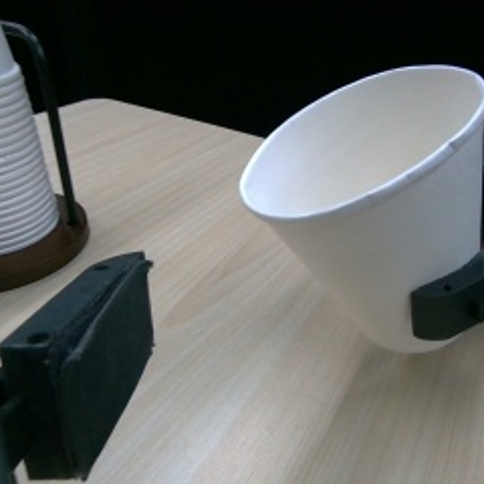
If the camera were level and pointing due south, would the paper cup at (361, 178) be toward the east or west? west
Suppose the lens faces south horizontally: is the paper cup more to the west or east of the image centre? west
